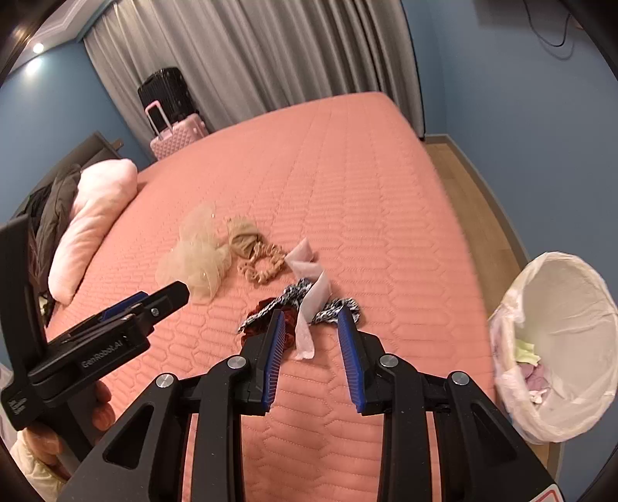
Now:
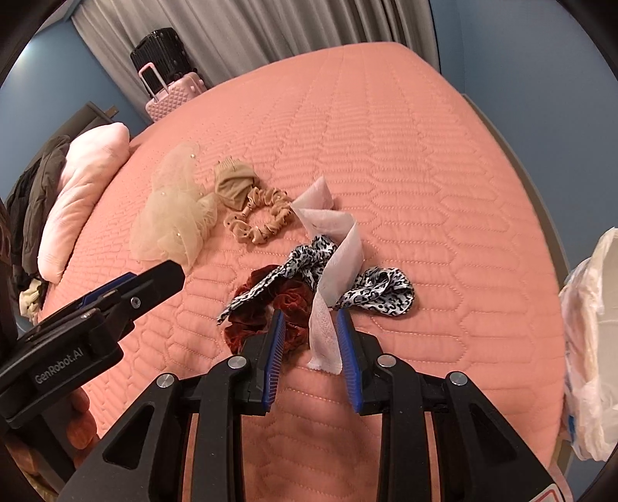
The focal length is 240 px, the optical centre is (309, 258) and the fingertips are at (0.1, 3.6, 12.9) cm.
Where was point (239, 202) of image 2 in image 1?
[247, 253]
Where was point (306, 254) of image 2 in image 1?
[294, 290]
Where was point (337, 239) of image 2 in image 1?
[313, 280]
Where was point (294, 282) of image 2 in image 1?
[287, 308]
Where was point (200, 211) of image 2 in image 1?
[219, 258]
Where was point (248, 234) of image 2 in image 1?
[256, 277]
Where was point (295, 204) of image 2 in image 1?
[287, 257]
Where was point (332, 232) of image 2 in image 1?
[311, 276]
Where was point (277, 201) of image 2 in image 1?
[275, 253]
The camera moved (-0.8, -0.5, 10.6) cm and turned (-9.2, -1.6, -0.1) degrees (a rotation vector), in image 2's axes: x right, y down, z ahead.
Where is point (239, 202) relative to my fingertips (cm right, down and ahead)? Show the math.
In image 1: (247, 253)
Lens distortion: too large to triangulate
Depth: about 25.8 cm
Right of the camera: about -8.0 cm
Down from the camera: about -6.3 cm
From the fingertips = (right, down, depth) - fingertips = (-8.0, -6.3, 25.8) - (0.1, 3.6, 12.9) = (-8.1, -9.9, 12.9) cm
If I closed now, would that point be between the fingertips? no
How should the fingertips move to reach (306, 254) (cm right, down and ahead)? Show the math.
In image 1: (294, 290)
Lens distortion: small
Corrected for the turn = (294, 290) rotated by (9.2, 1.6, 0.1) degrees = (301, 251)
Disparity in x = 301 - 306 = -5 px, too small to triangulate
Depth: about 17.2 cm
Right of the camera = (x - centre x) * depth / focal length = (306 - 309) * 17.2 / 240 = -0.2 cm
Down from the camera = (y - centre y) * depth / focal length = (254 - 258) * 17.2 / 240 = -0.3 cm
From the fingertips = (right, down, depth) - fingertips = (-0.2, -0.3, 17.2) - (0.1, 3.6, 12.9) = (-0.3, -3.9, 4.3) cm
If I closed now, would that point be between the fingertips? no
